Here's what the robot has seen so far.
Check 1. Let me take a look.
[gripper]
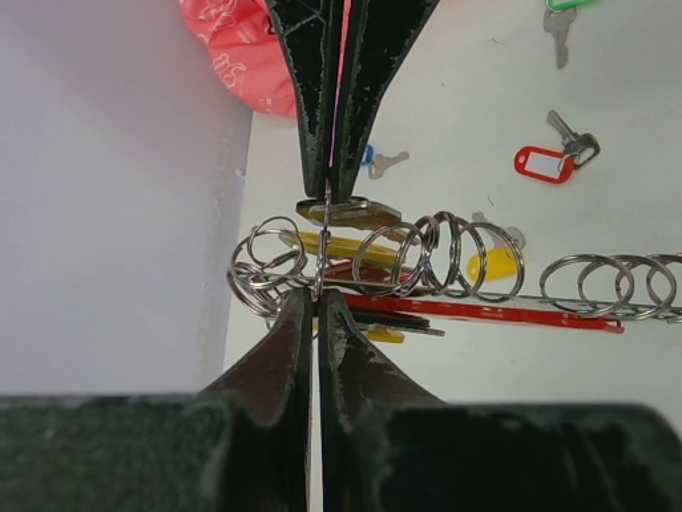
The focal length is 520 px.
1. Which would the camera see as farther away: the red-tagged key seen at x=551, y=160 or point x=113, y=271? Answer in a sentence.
Of the red-tagged key seen at x=551, y=160 and point x=113, y=271, the one sitting further away is point x=113, y=271.
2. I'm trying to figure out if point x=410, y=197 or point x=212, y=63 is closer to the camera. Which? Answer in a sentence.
Comparing how far point x=410, y=197 and point x=212, y=63 are from the camera, the nearer is point x=410, y=197.
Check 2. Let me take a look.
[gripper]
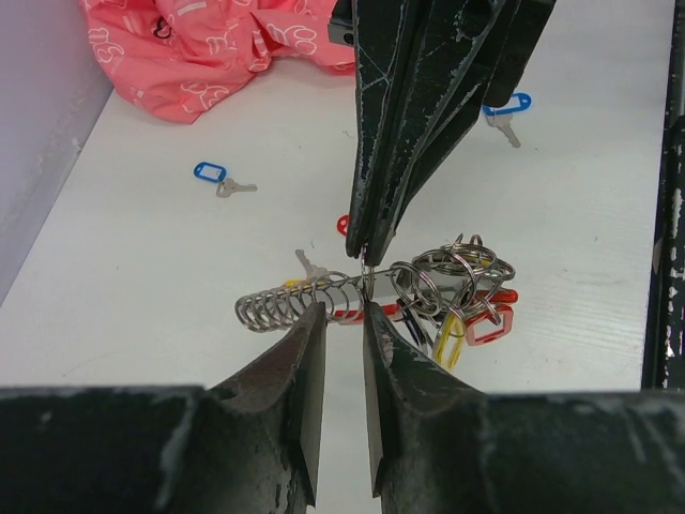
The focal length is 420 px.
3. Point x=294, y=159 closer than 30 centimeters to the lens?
No.
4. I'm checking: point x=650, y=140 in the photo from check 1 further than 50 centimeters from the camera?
No.
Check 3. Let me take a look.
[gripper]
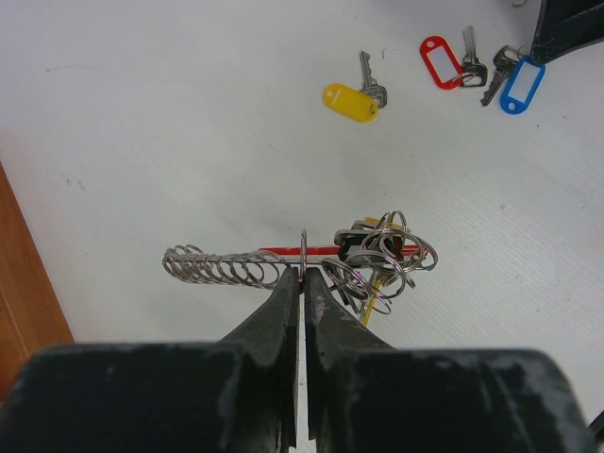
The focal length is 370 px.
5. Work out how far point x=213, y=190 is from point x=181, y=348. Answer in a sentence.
The straight-line distance between point x=213, y=190 and point x=181, y=348 is 30 centimeters.
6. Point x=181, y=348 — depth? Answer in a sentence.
As far as I can tell, point x=181, y=348 is 3 centimeters from the camera.
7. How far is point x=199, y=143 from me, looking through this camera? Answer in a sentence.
Point x=199, y=143 has a depth from the camera of 33 centimeters.
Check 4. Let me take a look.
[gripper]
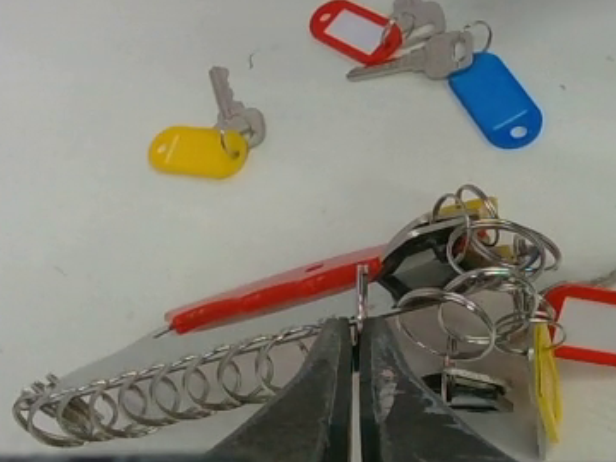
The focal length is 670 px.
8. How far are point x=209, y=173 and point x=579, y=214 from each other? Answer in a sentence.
Between point x=209, y=173 and point x=579, y=214, the distance is 15 centimeters.
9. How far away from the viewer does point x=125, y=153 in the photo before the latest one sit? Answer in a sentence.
Measured from the camera, point x=125, y=153 in the photo before the latest one is 33 centimeters away.
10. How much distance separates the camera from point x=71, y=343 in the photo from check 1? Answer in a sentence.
Measured from the camera, point x=71, y=343 in the photo from check 1 is 59 centimeters away.
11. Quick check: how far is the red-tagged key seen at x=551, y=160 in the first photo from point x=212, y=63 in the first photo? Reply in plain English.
Straight-line distance, the red-tagged key seen at x=551, y=160 in the first photo to point x=212, y=63 in the first photo: 52 centimeters.
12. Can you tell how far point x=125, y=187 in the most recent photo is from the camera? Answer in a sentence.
The distance between the lens and point x=125, y=187 in the most recent photo is 30 centimeters.
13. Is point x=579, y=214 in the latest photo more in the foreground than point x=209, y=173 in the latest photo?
Yes.
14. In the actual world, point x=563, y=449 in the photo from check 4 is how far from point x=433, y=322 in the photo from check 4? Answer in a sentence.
The Euclidean distance from point x=563, y=449 in the photo from check 4 to point x=433, y=322 in the photo from check 4 measures 6 centimeters.
